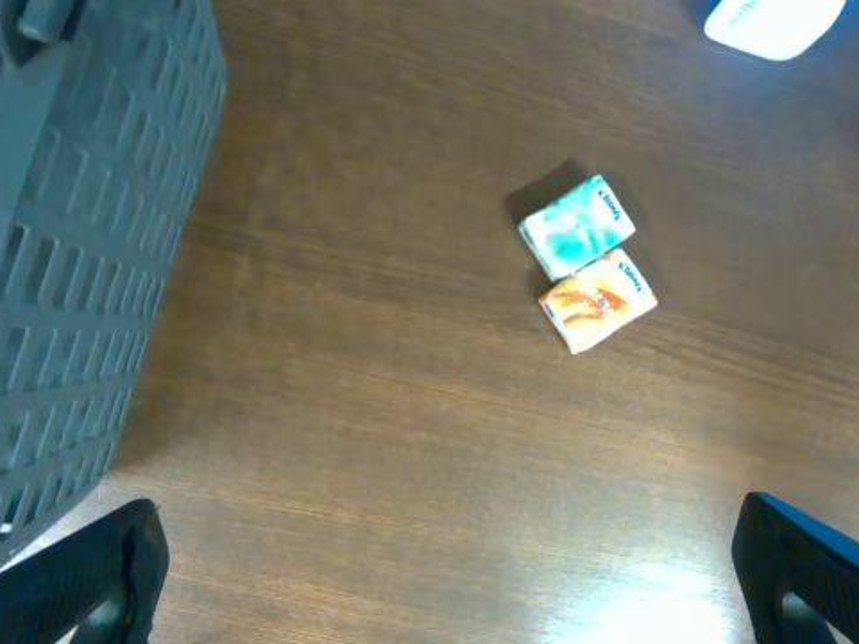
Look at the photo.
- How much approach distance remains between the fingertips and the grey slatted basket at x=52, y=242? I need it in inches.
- The grey slatted basket at x=52, y=242: 6.0 in.
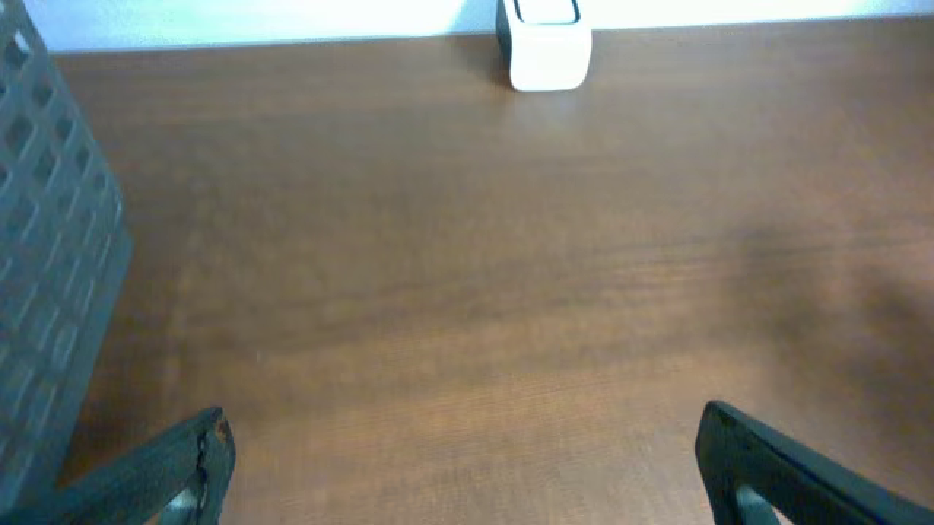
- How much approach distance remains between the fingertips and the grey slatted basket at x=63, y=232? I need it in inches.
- The grey slatted basket at x=63, y=232: 7.4 in.
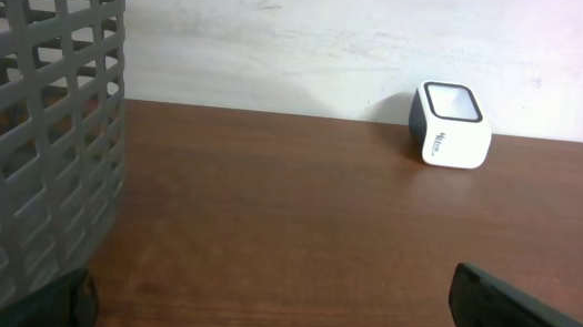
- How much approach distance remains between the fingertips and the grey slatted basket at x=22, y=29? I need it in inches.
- The grey slatted basket at x=22, y=29: 4.1 in.
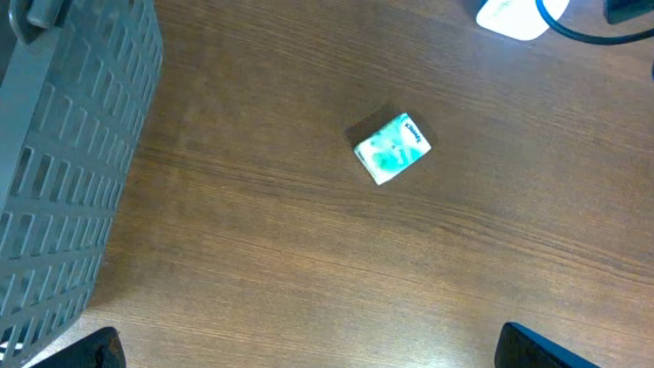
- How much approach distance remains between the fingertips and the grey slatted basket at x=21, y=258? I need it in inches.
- The grey slatted basket at x=21, y=258: 5.0 in.
